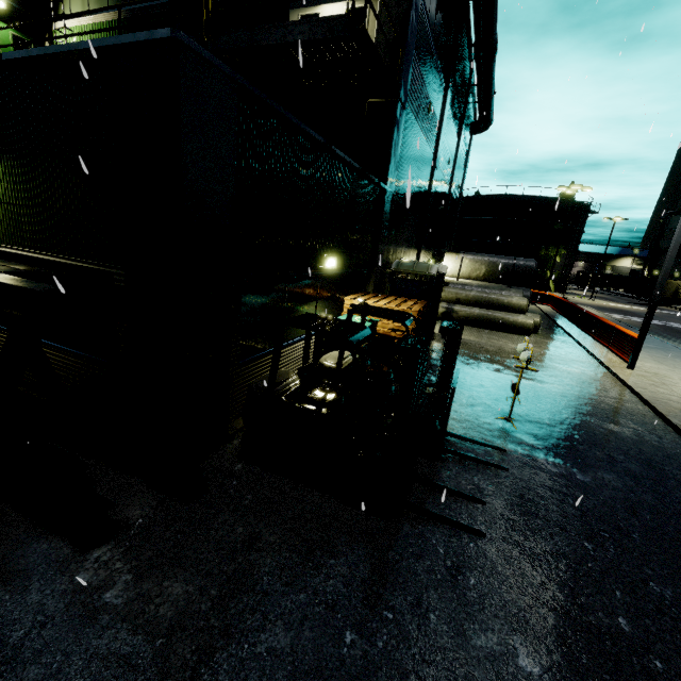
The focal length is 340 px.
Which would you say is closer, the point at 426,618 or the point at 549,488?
the point at 426,618

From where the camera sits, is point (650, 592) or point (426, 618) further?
point (650, 592)

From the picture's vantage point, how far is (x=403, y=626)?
10.2 feet

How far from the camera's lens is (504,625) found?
3.23 m

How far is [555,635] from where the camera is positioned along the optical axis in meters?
3.19

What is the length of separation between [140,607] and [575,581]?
4.44m

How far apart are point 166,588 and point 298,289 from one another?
5.56 metres

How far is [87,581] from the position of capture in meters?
3.18

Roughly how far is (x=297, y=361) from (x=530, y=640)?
19.5 feet

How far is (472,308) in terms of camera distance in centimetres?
1742

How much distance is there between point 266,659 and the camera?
276cm

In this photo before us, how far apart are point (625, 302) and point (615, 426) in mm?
53048

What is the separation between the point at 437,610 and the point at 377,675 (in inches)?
33.7

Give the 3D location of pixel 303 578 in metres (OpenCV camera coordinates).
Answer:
(-0.37, 2.41, 3.45)

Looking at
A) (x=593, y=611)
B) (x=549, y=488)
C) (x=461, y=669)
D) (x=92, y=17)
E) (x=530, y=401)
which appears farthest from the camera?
(x=92, y=17)

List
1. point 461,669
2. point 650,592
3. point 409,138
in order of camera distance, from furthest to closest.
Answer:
point 409,138 → point 650,592 → point 461,669

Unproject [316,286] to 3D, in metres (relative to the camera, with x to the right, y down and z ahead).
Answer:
(-0.58, -1.31, 8.30)

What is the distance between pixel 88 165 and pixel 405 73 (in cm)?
948

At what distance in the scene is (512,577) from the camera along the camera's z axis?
147 inches

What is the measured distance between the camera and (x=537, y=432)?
7066mm

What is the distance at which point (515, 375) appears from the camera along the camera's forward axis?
10578 mm

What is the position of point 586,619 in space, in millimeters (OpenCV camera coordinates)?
(2435, 2761, 3365)
